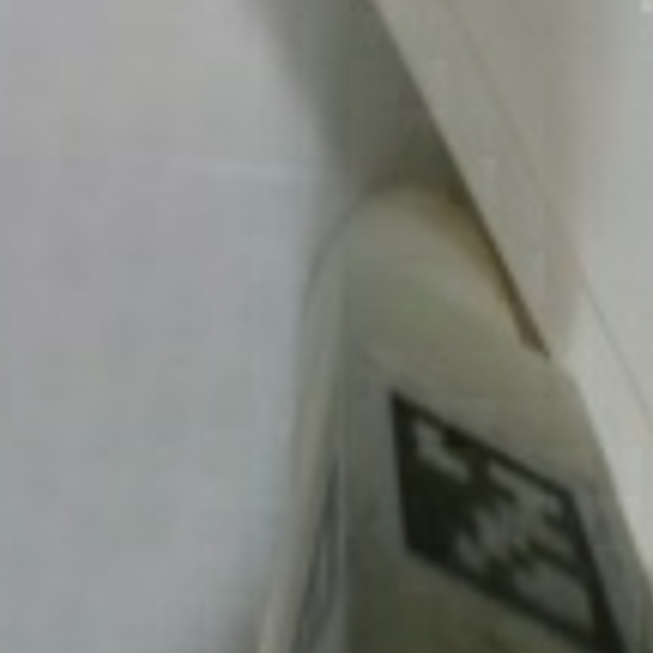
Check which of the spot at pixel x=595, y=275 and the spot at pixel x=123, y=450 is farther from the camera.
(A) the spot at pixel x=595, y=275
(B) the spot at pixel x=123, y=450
(B)
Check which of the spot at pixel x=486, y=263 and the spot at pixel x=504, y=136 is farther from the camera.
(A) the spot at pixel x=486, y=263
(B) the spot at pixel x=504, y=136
(A)
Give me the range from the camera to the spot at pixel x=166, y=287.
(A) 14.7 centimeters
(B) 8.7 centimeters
(A)
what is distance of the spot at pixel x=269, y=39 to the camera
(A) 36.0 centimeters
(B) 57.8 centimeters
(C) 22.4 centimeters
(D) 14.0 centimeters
(D)
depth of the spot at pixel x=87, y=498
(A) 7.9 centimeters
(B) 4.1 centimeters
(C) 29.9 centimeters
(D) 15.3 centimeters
(D)
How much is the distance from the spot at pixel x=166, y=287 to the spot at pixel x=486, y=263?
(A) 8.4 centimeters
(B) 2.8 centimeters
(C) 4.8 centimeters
(C)
